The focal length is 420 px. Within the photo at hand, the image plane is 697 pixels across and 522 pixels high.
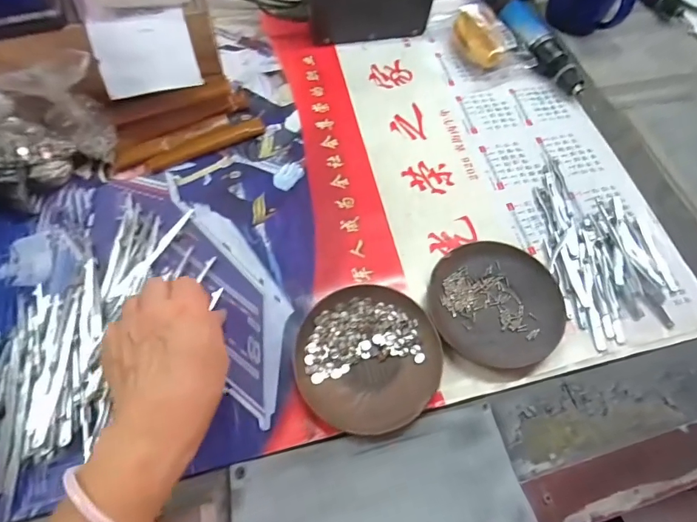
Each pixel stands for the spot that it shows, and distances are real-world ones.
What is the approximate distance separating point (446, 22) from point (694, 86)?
35.4 centimetres

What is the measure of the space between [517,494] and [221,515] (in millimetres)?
206

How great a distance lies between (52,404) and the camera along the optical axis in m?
0.328

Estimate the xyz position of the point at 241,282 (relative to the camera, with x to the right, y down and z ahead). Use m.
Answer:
(-0.094, 0.018, 0.388)

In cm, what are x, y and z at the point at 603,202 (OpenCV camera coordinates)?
(27.0, -6.2, 42.1)

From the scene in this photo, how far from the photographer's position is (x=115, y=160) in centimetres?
44.4

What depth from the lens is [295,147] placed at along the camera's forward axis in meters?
0.463

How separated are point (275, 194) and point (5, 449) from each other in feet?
0.921

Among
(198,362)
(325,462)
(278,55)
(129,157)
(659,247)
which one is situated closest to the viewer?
(198,362)

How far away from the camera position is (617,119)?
1.620 ft

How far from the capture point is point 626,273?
1.223 feet

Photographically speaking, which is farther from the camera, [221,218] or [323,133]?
[323,133]

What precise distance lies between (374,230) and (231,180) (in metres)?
0.158

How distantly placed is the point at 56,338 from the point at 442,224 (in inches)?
13.35

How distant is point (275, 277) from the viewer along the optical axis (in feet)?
1.277

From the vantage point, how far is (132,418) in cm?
26.0

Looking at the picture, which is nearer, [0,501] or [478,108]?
[0,501]

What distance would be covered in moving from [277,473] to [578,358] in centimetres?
25.6

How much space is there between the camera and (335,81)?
510 mm

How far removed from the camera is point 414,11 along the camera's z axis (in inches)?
20.51

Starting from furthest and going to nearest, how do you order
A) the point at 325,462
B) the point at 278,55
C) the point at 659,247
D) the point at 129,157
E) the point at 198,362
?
the point at 278,55, the point at 129,157, the point at 659,247, the point at 325,462, the point at 198,362

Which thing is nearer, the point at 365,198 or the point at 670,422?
the point at 670,422

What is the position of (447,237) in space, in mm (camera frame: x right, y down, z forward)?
(98, -23, 407)
